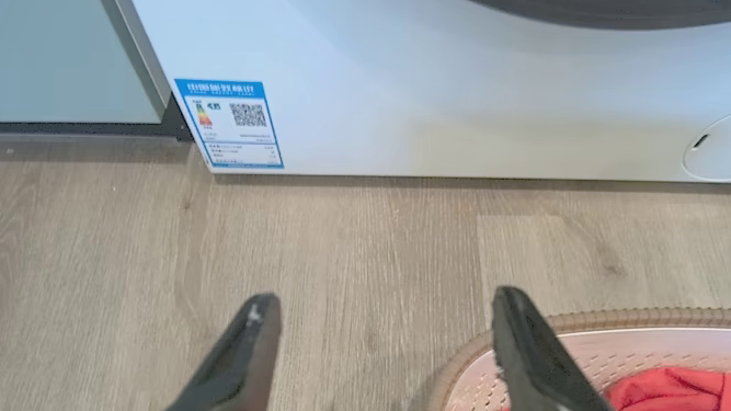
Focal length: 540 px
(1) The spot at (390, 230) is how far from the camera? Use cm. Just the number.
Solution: 51.6
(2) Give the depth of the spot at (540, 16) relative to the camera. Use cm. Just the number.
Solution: 30.6
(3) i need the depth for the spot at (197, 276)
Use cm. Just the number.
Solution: 49.8
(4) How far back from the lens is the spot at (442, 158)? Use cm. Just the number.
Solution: 48.7
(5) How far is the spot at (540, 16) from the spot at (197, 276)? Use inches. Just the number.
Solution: 14.2
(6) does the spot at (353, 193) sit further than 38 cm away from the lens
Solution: yep
